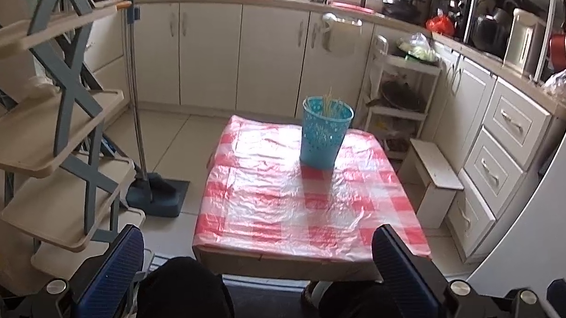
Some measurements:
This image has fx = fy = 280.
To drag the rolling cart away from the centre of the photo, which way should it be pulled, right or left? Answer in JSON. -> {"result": "right"}
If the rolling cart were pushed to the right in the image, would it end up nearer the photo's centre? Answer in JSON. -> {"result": "no"}
